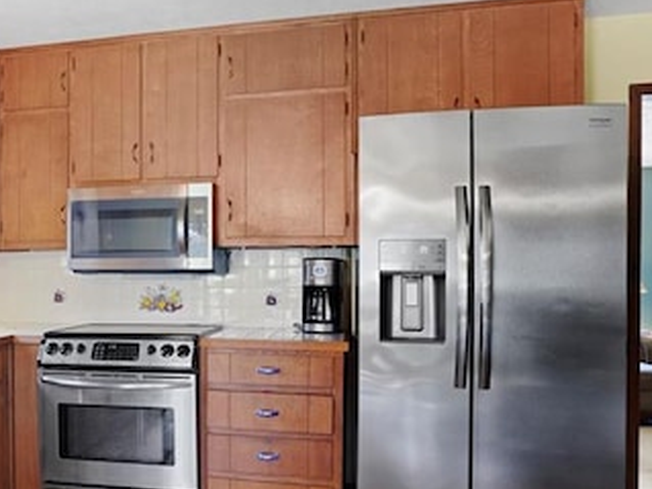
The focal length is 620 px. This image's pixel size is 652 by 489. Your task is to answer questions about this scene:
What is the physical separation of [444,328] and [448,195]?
510 millimetres

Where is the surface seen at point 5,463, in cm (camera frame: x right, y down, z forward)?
(-158, 108, 276)

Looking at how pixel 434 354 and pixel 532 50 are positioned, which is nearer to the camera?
pixel 434 354

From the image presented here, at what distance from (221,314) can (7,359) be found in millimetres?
1154

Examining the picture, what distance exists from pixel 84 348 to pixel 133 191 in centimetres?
86

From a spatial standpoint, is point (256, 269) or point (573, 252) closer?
point (573, 252)

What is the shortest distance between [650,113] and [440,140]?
12.5 feet

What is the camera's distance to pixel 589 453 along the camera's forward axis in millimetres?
2437

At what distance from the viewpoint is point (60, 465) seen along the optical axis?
270 centimetres

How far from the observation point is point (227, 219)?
10.2 ft

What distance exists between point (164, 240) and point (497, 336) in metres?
1.62

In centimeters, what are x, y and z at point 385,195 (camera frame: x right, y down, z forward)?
(21, -19, 254)

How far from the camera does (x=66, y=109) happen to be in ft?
10.6

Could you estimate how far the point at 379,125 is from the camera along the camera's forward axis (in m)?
2.55

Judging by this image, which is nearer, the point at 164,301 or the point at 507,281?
the point at 507,281

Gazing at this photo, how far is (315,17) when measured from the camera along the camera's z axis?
3.11m

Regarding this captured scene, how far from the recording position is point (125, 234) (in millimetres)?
3081

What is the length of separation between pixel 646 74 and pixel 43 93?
3.06 m

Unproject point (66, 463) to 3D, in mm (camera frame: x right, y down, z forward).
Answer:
(-1226, 1037, 2700)

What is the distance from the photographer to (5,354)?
278 centimetres

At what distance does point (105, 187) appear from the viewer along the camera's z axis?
3.15 meters
